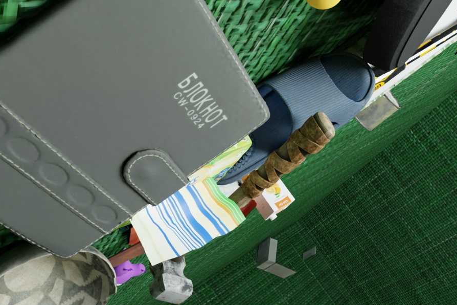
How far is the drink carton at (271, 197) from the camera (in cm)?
90.3
